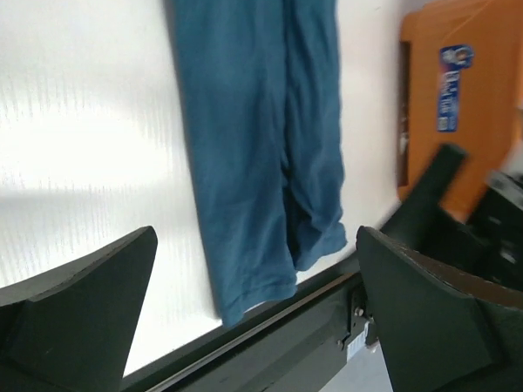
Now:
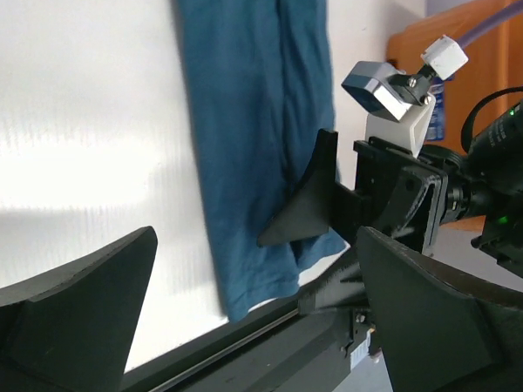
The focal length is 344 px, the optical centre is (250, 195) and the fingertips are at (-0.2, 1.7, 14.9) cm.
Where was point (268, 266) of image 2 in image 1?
[264, 269]
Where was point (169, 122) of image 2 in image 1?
[161, 115]
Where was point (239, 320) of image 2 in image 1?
[234, 323]
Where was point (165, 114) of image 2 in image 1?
[157, 107]
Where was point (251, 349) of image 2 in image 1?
[246, 349]
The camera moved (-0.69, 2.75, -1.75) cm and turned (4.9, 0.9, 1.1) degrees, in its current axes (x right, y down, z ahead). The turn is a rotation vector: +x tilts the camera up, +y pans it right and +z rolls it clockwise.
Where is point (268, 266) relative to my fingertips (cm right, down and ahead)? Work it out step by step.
Same point in image 1: (264, 269)
Lens distortion: small
With the camera's turn undone = (264, 269) rotated by (-4.9, -0.9, -1.1) degrees = (261, 300)
Shift in y = 300 − 266 = 34 px
Pixels from centre = 300 − 195 = 105 px
Depth = (focal length × move down − pixels from centre × move ahead) ÷ shift = (344 × 2.75 − 105 × (-1.75)) ÷ 34 = (946 − (-183.75)) ÷ 34 = 1129.75 ÷ 34 = 33.2 cm
Right of the camera = (x − centre x) × depth ÷ focal length = (268 − 250) × 33.2 ÷ 344 = 1.7 cm
Down from the camera = (y − centre y) × depth ÷ focal length = (266 − 195) × 33.2 ÷ 344 = 6.9 cm
From the fingertips = (right, down, depth) − fingertips = (1.7, 6.9, 33.2) − (-0.2, 1.7, 14.9) = (1.9, 5.2, 18.3) cm
Would closing now pinch that exact spot? no
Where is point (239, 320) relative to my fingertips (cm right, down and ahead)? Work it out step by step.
Same point in image 1: (234, 323)
Lens distortion: small
With the camera's turn undone = (234, 323) rotated by (-4.9, -0.9, -1.1) degrees = (231, 358)
Shift in y = 358 − 320 = 38 px
Pixels from centre = 358 − 195 = 163 px
Depth = (focal length × move down − pixels from centre × move ahead) ÷ shift = (344 × 2.75 − 163 × (-1.75)) ÷ 38 = (946 − (-285.25)) ÷ 38 = 1231.25 ÷ 38 = 32.4 cm
Right of the camera = (x − centre x) × depth ÷ focal length = (239 − 250) × 32.4 ÷ 344 = -1.0 cm
Down from the camera = (y − centre y) × depth ÷ focal length = (320 − 195) × 32.4 ÷ 344 = 11.8 cm
From the fingertips = (right, down, depth) − fingertips = (-1.0, 11.8, 32.4) − (-0.2, 1.7, 14.9) = (-0.8, 10.1, 17.5) cm
Would closing now pinch that exact spot? no
